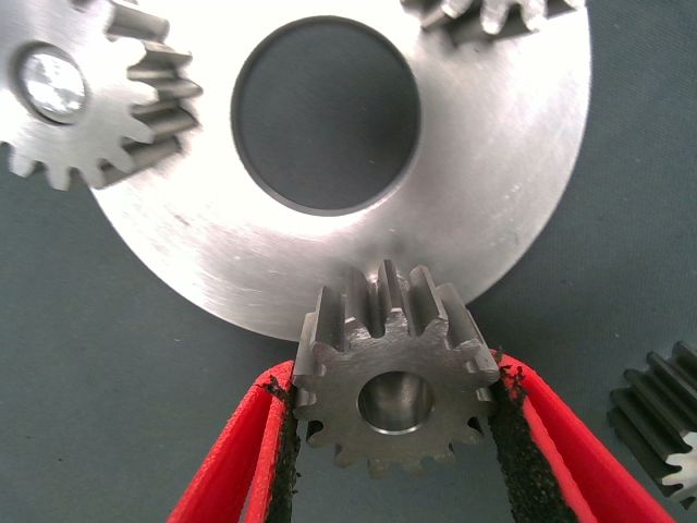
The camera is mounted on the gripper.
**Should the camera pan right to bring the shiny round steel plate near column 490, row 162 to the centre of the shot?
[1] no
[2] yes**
2

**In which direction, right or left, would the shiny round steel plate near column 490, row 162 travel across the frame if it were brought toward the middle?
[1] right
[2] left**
2

